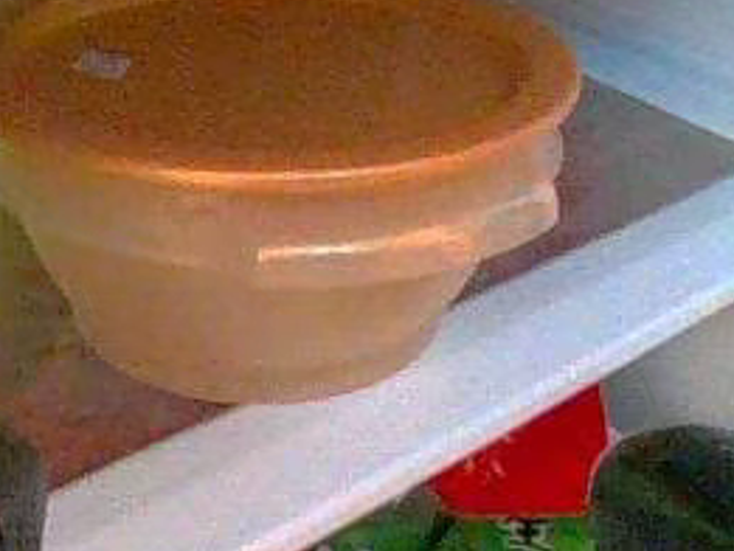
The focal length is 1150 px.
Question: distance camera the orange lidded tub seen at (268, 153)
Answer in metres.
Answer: 0.209

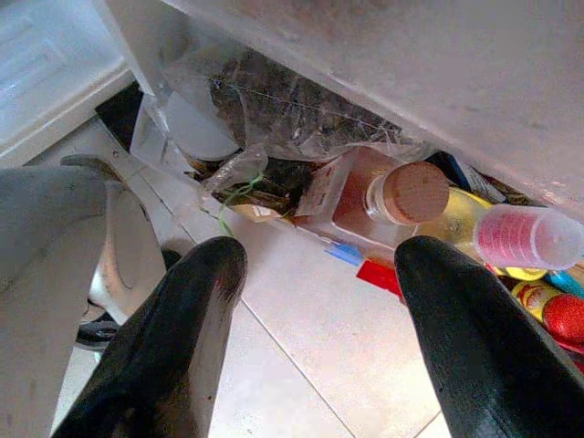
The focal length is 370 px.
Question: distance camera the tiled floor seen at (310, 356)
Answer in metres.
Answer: 0.624

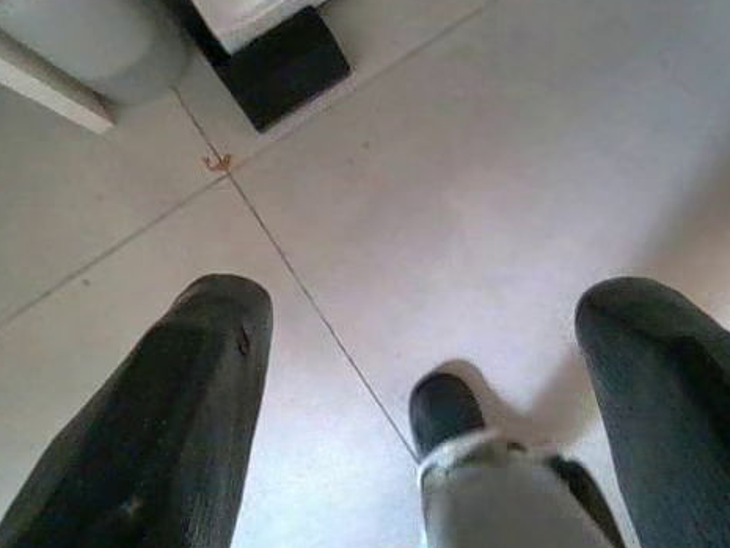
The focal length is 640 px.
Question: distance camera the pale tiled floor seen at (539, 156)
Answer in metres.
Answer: 0.646

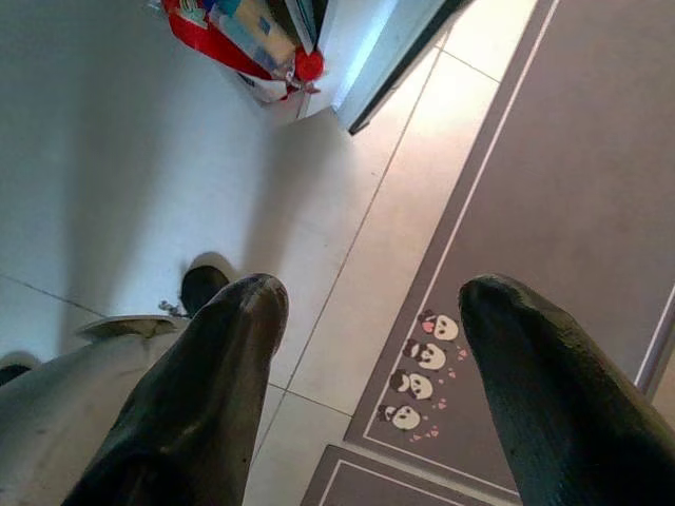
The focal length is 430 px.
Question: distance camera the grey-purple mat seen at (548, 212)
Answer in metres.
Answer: 0.690

